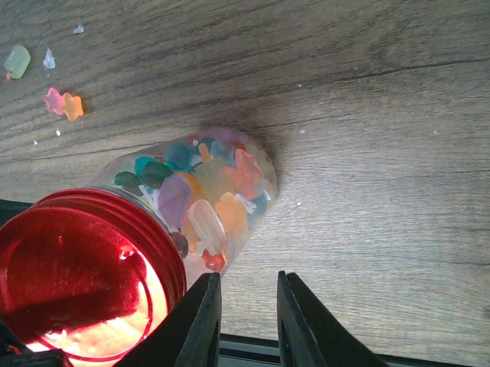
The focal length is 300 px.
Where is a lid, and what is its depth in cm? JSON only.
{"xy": [93, 274], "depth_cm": 9.2}
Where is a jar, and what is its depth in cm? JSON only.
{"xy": [101, 259], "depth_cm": 9.0}
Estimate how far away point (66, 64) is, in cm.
23.6
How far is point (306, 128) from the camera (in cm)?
18.7
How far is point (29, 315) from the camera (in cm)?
9.9
